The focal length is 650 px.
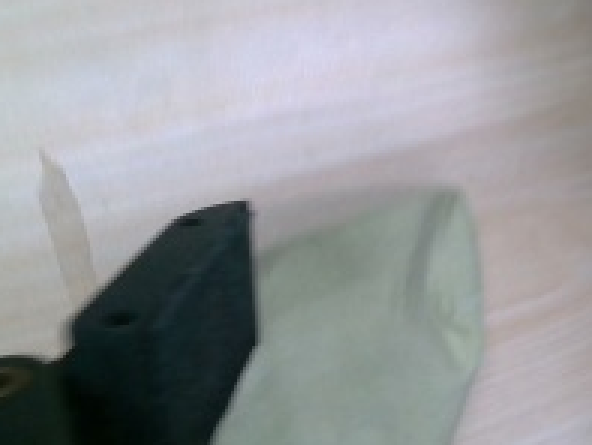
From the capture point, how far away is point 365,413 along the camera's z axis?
0.201 metres

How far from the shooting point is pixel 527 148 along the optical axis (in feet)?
0.705

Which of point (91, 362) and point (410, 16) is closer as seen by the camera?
point (91, 362)

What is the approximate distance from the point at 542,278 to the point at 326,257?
7.3 centimetres

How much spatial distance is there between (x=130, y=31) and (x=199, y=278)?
0.157 meters

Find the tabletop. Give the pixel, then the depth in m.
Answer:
(289,52), 0.220 m

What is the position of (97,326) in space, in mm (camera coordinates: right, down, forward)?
(-21, 11, 74)

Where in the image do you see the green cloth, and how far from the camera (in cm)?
[356,350], 20.4 cm

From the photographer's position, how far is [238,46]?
22.0 cm

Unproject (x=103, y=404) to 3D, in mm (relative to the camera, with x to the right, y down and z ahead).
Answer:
(-20, 20, 76)

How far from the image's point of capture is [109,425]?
3.01 inches

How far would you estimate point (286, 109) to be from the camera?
0.217 m

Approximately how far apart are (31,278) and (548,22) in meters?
0.188

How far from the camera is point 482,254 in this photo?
0.686ft

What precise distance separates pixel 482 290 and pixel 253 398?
8.0cm

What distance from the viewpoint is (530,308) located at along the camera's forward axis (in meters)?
0.206

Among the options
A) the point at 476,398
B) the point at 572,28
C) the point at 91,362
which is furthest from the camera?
the point at 572,28

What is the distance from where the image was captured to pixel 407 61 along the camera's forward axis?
0.220 meters

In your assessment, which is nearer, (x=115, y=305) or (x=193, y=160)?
(x=115, y=305)
